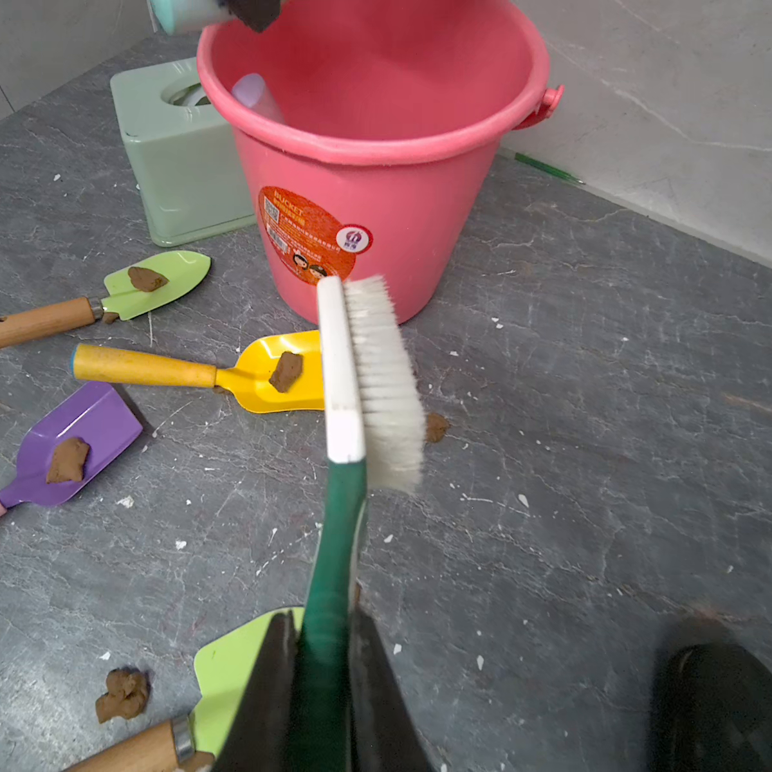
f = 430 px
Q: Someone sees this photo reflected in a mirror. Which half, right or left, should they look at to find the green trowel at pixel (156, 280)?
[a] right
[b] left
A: a
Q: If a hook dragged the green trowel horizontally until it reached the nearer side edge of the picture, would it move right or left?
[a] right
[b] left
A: b
